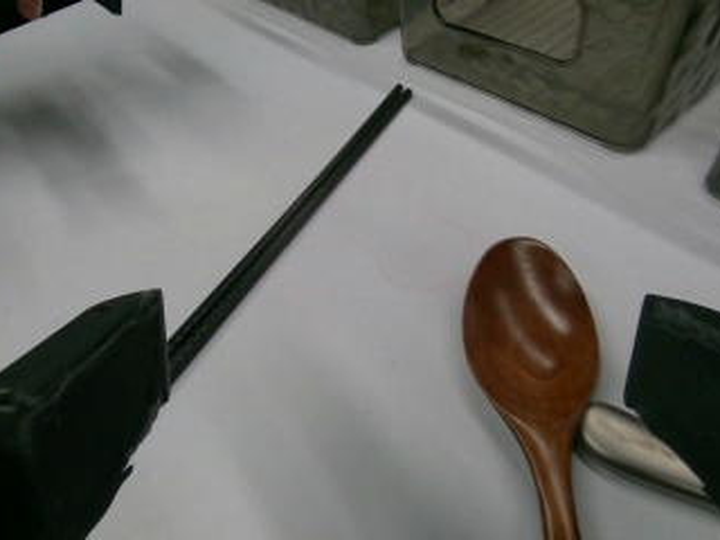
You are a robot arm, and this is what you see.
[request] Distance from camera to the metal handle: does it exceed 7 inches? True or false?
[reply] False.
[request] How far apart are the surface at [707, 100] and the surface at [183, 484] in real space, point to point? A rough figure will do.
[reply] It comes to 11 inches.
[request] Give the pixel coordinates of the spoon bowl.
[reply] [534, 327]
